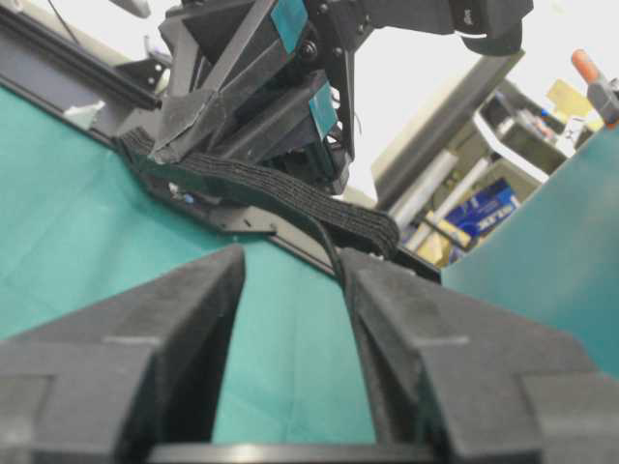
The image puts pixel (376, 370) at a depth of 124 millimetres.
The image puts pixel (448, 93) at a depth of 2695 millimetres.
The image puts the strap located at (291, 198) at a depth of 179 millimetres.
